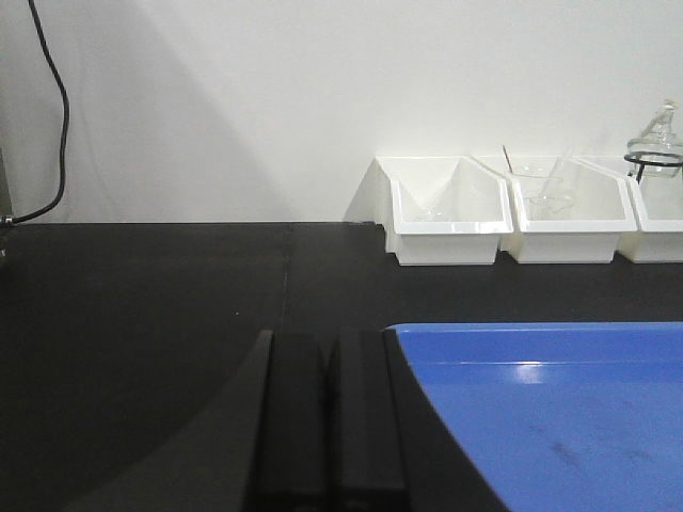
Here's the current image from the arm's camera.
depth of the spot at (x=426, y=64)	81.8 cm
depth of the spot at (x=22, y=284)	62.9 cm
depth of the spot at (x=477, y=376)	45.5 cm
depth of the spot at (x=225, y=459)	7.0 cm
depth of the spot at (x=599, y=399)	43.0 cm
